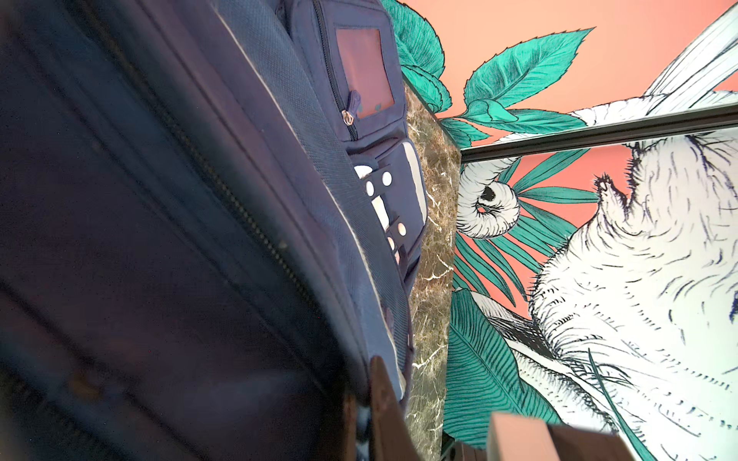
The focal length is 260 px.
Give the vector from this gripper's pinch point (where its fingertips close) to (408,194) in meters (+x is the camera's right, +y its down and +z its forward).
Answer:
(0.054, -0.083, 0.208)

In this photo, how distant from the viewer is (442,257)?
2.017 feet

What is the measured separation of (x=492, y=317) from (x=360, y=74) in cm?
65.6

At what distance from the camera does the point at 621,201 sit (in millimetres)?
561

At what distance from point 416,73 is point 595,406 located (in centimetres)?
72.9

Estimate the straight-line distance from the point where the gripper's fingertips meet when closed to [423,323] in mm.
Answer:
482

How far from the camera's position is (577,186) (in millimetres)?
614

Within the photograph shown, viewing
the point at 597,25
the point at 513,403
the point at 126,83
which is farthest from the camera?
the point at 513,403

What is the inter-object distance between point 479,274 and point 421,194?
48.8 cm

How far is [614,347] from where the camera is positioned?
1.722ft

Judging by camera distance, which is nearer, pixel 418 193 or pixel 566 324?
pixel 418 193

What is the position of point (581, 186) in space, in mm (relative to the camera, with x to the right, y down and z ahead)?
(516, -81, 609)

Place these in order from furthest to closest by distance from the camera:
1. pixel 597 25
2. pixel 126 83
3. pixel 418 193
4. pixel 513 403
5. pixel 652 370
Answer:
pixel 513 403 > pixel 652 370 > pixel 597 25 > pixel 418 193 > pixel 126 83

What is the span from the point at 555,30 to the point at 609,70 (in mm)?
150

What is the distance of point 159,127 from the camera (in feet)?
0.202

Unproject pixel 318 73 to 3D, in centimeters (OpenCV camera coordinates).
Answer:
(-3.4, -10.8, 20.0)

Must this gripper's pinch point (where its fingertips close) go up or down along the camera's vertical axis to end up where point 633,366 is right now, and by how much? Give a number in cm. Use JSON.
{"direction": "down", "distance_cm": 21.1}

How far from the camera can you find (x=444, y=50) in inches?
17.90

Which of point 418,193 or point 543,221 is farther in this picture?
point 543,221

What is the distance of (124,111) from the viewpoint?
6.1 cm

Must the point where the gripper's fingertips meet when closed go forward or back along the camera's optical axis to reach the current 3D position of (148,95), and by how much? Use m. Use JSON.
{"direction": "back", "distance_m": 0.035}

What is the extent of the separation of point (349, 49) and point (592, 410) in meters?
0.758

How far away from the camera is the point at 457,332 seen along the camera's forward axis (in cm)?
72.1

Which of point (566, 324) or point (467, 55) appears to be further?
point (566, 324)

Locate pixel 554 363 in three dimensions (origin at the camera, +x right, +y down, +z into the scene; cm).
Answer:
(43.2, 29.5, 58.0)

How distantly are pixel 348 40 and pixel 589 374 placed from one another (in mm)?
733

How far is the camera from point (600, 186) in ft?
1.925
